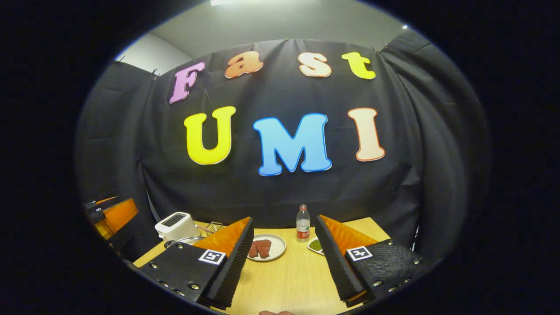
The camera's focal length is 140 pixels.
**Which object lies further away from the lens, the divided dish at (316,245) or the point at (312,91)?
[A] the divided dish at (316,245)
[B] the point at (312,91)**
B

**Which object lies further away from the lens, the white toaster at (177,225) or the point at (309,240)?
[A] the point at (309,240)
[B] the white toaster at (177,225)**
A

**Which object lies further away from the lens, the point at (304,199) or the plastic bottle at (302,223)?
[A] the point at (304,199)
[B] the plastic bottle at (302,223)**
A

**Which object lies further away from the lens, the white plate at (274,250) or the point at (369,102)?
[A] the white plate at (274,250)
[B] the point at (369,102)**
B

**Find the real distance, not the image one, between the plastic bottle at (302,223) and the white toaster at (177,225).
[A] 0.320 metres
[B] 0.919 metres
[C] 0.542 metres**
C

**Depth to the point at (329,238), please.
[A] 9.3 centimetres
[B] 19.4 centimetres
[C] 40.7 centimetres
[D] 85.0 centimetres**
A

